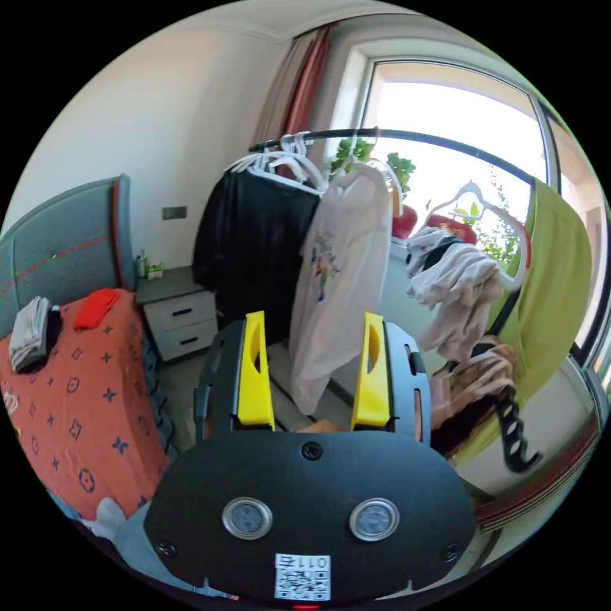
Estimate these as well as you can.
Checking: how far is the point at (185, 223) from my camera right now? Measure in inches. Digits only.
41.6
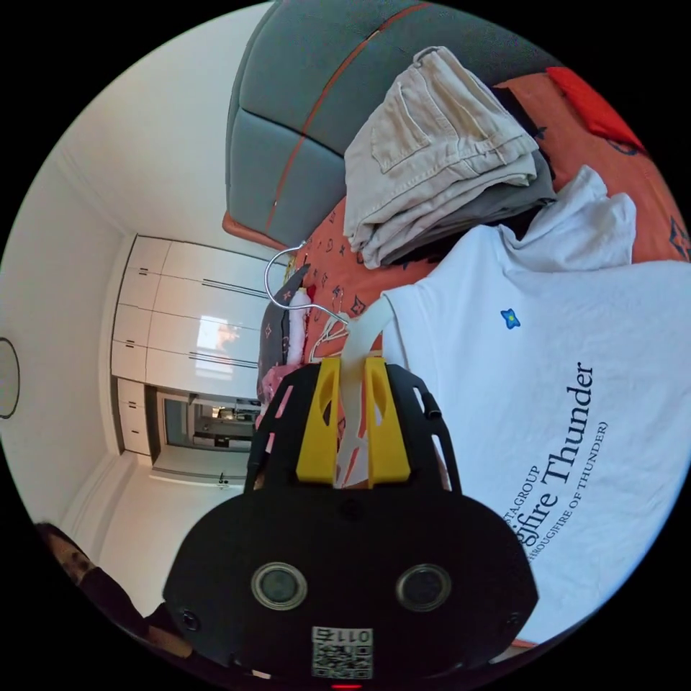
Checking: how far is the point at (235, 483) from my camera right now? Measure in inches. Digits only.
80.3
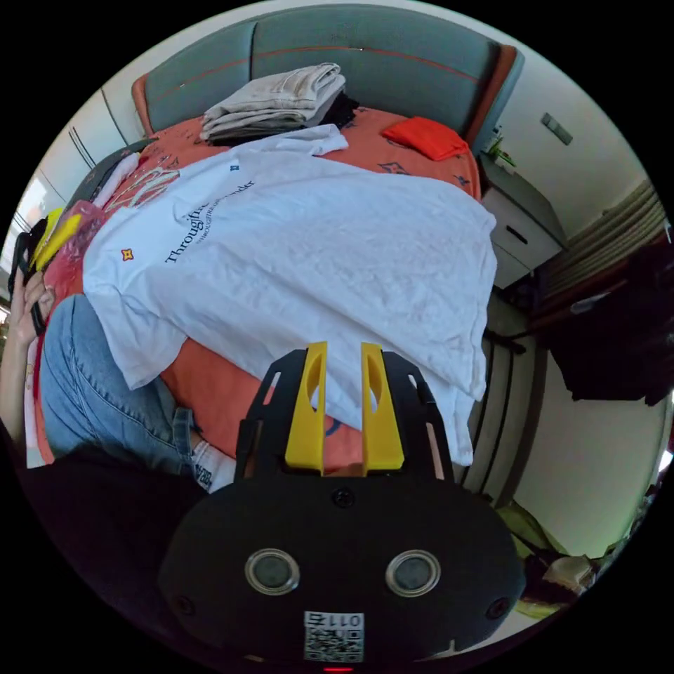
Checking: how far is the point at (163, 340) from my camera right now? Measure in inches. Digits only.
8.4
